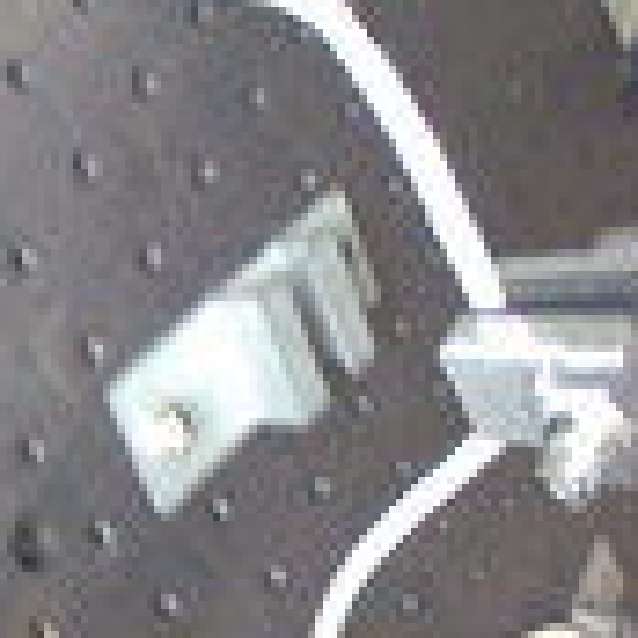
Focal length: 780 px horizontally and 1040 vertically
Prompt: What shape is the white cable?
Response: Long, thin and curved

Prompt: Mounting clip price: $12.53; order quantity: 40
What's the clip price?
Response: The mounting clip costs $12.53.

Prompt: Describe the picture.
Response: A pale metal bracket sits on a dark surface dotted with small spots in a regular pattern, beside a white cable that passes through a silvery metal block.

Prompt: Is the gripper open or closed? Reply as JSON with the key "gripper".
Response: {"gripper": "unclear"}

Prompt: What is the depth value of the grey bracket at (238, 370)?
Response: 21.7 cm.

